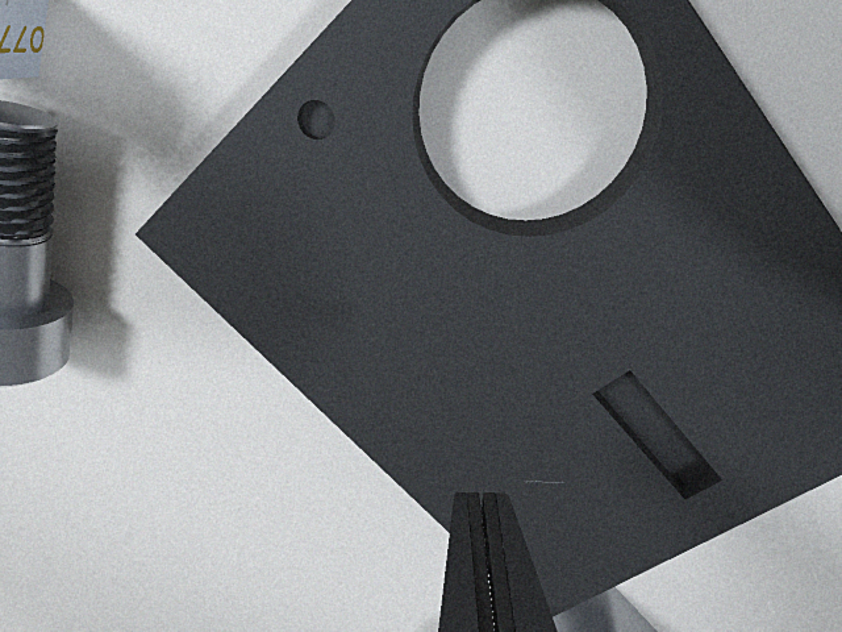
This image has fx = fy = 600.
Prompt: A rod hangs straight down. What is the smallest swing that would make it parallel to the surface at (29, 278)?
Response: approximately 23°

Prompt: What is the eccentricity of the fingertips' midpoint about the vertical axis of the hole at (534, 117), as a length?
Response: approximately 0.055 m

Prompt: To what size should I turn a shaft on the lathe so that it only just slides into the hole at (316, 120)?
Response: approximately 0.008 m

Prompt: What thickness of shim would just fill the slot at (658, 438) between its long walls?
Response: approximately 0.011 m

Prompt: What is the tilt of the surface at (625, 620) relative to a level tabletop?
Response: approximately 90°

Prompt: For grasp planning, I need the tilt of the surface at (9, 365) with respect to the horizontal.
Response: approximately 40°

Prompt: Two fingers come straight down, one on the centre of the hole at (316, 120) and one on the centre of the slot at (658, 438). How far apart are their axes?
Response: approximately 0.117 m

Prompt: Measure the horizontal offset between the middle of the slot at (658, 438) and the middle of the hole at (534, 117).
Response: approximately 0.089 m

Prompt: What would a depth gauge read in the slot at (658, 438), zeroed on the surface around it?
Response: approximately 0.008 m

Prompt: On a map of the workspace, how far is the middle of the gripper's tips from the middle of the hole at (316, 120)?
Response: approximately 0.066 m

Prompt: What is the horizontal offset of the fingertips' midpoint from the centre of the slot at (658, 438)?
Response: approximately 0.053 m

